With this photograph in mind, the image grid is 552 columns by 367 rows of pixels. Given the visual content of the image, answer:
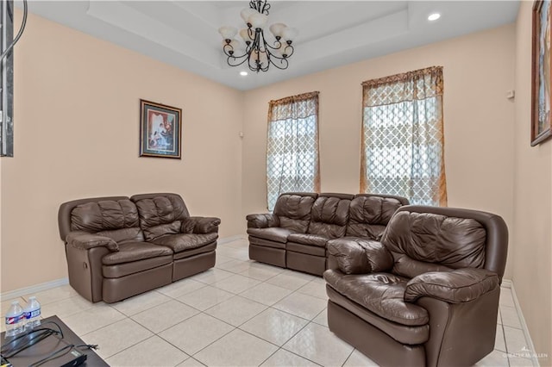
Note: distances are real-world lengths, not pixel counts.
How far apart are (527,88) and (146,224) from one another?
4330 mm

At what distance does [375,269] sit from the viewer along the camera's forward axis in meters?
2.27

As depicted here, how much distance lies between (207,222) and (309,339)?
2.08 metres

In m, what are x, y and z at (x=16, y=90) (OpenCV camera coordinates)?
(-2.70, -0.98, 2.86)

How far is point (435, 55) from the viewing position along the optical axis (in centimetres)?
352

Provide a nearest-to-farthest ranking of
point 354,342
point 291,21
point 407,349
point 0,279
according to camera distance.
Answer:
point 407,349 → point 354,342 → point 0,279 → point 291,21

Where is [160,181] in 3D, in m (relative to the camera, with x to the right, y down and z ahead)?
(-1.77, -0.03, 4.20)

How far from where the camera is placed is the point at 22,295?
290 cm

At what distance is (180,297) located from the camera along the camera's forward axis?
9.36ft

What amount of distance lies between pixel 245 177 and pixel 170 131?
1.79 metres

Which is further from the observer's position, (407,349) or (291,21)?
(291,21)

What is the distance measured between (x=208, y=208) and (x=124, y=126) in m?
1.91

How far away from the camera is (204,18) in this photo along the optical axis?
3.55 metres

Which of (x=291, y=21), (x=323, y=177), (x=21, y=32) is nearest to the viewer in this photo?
(x=21, y=32)

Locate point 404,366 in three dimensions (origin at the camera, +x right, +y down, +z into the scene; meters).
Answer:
(0.75, 1.07, 1.60)

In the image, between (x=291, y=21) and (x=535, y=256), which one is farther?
(x=291, y=21)

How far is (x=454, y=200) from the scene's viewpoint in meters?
3.40

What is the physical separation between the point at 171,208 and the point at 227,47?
7.35ft

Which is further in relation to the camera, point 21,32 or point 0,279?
point 0,279

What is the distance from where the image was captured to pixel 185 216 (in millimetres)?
3965

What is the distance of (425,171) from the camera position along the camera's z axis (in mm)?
3545

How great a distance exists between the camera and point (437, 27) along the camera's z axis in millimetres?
3197

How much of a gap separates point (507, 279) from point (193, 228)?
12.7 feet
